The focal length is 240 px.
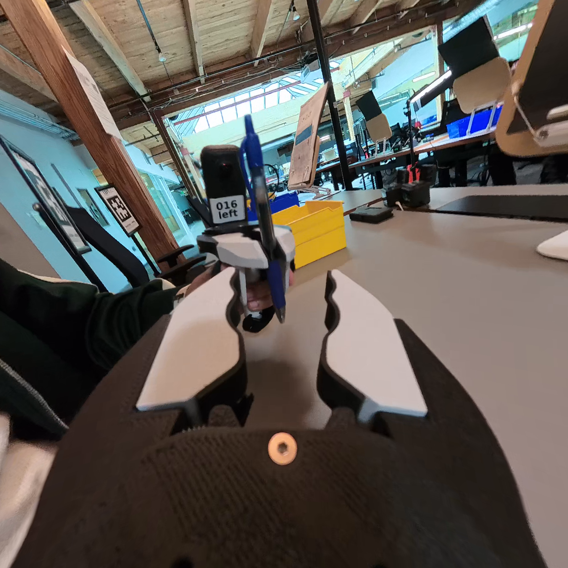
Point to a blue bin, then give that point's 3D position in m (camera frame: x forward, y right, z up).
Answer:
[282, 199], at (0.885, -0.004, 0.313)

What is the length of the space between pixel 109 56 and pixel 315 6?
3.882 m

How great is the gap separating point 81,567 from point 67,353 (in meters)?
0.388

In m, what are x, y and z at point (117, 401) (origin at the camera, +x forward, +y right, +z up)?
(0.062, -0.043, -0.031)

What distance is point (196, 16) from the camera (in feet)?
11.863

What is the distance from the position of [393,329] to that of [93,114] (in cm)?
208.2

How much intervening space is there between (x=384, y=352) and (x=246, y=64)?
635.1 centimetres

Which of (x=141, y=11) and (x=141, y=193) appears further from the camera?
(x=141, y=11)

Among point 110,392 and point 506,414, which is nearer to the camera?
point 110,392

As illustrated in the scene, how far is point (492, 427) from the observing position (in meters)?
0.163

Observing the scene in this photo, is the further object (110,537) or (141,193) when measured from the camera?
(141,193)

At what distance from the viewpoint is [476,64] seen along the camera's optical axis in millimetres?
1414

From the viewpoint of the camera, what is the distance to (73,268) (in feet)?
11.480

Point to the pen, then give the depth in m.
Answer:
(267, 233), 0.166 m

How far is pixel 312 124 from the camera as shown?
1.171 meters

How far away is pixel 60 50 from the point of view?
4.339 feet

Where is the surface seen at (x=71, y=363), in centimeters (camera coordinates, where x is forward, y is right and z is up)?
(31.2, -27.9, -10.4)

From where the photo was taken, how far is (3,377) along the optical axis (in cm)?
21.4

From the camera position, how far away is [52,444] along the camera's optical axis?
0.791 feet
